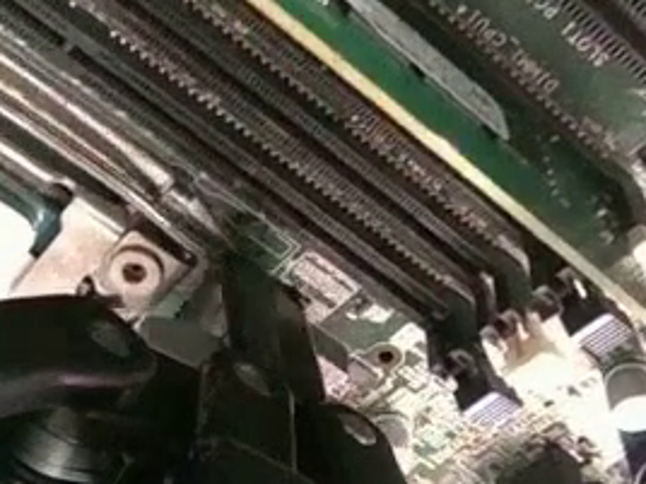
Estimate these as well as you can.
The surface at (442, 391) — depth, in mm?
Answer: 172mm
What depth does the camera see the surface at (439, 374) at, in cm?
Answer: 15.0cm
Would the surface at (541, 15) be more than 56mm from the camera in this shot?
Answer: Yes
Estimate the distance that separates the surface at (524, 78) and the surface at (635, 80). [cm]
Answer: 1.4cm
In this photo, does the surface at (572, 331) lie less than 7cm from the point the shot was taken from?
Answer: No
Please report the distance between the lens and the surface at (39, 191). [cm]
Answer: 14.4cm
